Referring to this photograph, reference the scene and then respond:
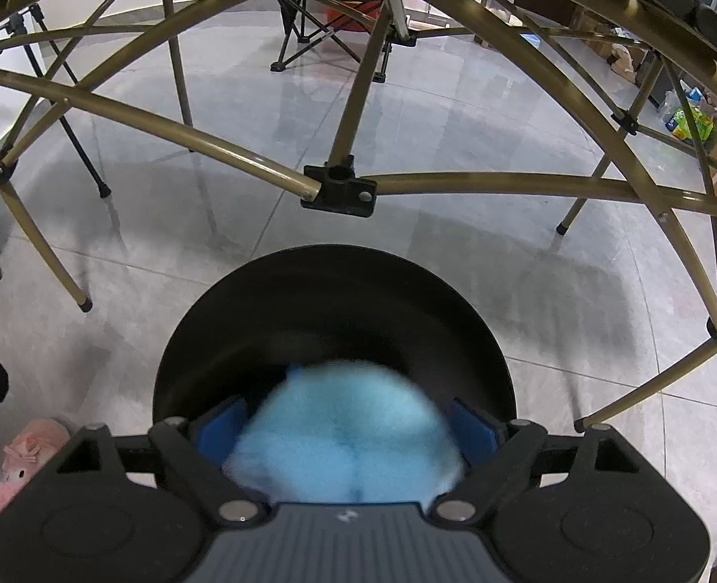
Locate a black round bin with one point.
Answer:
[333, 304]

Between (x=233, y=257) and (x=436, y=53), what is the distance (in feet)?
3.973

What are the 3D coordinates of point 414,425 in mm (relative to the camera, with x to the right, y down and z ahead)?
(18, 42, 109)

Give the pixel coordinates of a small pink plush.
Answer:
[34,448]

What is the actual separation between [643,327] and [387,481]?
774 mm

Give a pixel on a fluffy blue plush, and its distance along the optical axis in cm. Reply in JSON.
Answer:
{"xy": [342, 444], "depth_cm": 10.5}

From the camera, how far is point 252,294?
24.7 cm

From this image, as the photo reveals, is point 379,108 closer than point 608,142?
No

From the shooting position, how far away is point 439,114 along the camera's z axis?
90.8 centimetres

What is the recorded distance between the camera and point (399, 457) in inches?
4.10

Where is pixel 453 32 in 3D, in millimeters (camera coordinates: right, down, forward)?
(144, -392, 444)

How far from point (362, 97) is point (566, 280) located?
565mm

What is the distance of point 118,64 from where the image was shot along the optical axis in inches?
6.49

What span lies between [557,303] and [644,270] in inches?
13.88

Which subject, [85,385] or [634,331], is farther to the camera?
[634,331]

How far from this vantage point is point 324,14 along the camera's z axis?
1270mm

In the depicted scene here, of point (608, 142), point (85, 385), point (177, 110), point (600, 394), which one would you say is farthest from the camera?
point (177, 110)

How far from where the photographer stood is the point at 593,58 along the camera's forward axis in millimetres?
2048

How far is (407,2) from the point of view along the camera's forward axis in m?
1.296

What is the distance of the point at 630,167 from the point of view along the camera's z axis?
15.1cm
